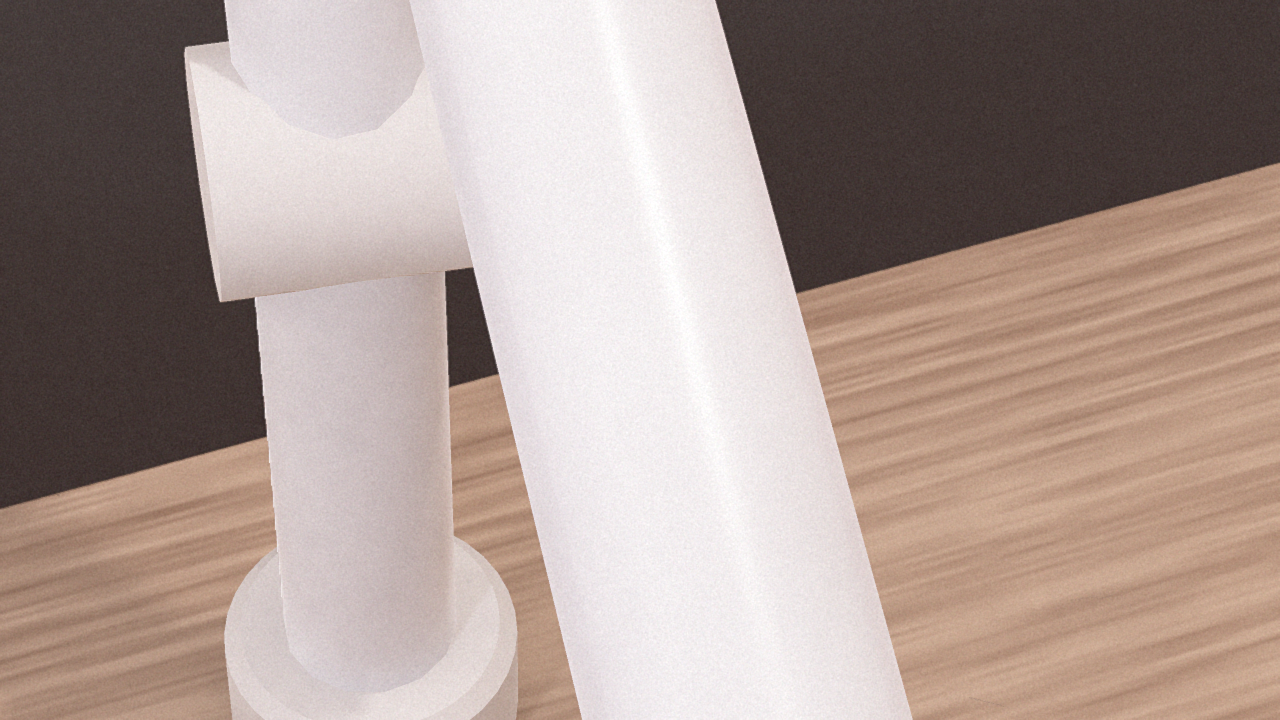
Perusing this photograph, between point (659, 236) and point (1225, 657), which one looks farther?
point (1225, 657)

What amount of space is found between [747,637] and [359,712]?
1.467 ft

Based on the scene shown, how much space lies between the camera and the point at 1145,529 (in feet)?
3.277

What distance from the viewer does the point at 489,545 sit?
992 mm

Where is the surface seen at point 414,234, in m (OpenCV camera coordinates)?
(-0.045, -0.025, 0.795)

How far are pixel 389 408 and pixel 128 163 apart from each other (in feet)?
1.963

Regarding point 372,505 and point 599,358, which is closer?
point 599,358

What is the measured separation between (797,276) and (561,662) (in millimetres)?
653

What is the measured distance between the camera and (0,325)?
1.464 metres

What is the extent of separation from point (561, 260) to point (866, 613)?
58 millimetres

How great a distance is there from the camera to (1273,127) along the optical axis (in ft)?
5.403

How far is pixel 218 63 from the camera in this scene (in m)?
0.792

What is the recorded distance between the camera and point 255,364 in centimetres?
153.1

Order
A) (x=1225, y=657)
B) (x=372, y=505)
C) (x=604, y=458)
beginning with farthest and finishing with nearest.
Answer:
(x=1225, y=657), (x=372, y=505), (x=604, y=458)

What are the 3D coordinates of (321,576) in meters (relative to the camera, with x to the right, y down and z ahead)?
(-0.071, 0.048, 0.891)

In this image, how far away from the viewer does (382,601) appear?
0.895m

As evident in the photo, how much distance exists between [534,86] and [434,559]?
1.297 ft

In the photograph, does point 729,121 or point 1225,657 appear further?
point 1225,657

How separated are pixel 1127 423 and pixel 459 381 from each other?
0.595 metres

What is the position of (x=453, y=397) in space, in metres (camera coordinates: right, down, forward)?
(-0.047, 0.010, 1.022)

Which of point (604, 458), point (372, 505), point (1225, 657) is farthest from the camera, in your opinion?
point (1225, 657)

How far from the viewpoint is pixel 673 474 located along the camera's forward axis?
48.8 centimetres

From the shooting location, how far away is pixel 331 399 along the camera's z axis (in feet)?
2.756
